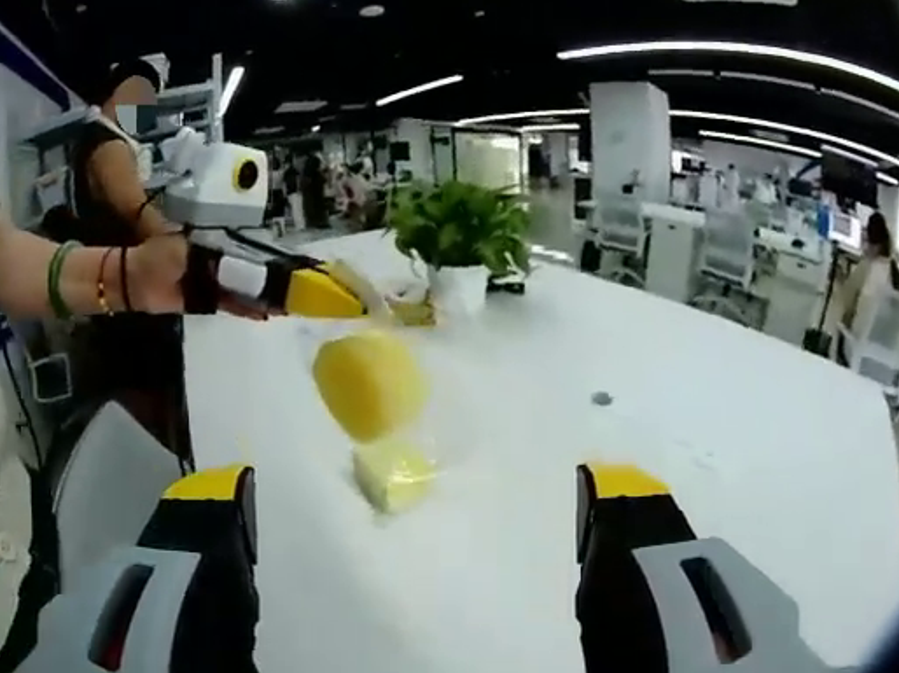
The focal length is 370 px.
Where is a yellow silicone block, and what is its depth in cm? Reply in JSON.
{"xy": [371, 383], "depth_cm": 22.7}
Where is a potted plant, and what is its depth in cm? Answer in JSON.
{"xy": [466, 228], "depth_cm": 79.4}
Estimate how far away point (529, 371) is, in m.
0.65
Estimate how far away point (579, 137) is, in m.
4.83
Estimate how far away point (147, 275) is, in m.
0.23
